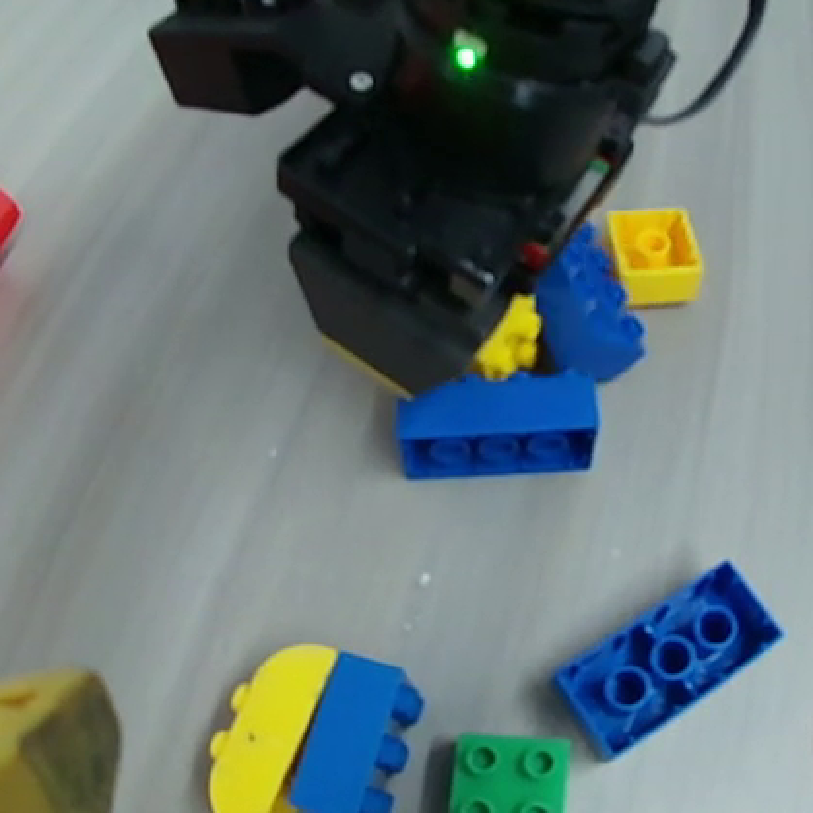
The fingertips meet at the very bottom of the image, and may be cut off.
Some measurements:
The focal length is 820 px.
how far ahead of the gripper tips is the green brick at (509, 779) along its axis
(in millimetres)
63 mm
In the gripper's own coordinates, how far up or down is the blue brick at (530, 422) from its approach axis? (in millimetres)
52 mm down
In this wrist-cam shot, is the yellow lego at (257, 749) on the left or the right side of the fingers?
left
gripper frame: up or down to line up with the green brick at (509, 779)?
down
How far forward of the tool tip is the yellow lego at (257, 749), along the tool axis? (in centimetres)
6.4 cm
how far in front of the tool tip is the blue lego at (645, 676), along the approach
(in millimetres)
86 mm
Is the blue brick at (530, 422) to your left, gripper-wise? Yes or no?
no
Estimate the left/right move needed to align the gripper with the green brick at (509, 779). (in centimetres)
1.3 cm to the right
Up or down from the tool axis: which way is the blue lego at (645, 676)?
down
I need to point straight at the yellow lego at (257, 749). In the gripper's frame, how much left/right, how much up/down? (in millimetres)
56 mm to the left, then 105 mm down
